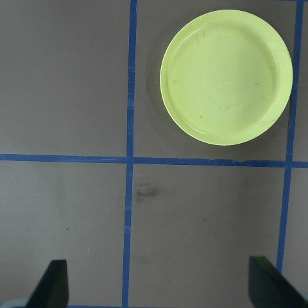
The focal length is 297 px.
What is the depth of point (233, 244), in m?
0.456
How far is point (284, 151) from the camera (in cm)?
44.0
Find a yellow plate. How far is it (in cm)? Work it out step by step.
Pixel: (226, 76)
Edges: (160, 77), (293, 77)
Span in pixels = 293 - 160 = 133 px
Physical span ≈ 18.4 cm
Distance from the camera = focal length × physical span / span in pixels = 297 × 18.4 / 133 = 41.1 cm
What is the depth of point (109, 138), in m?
0.437
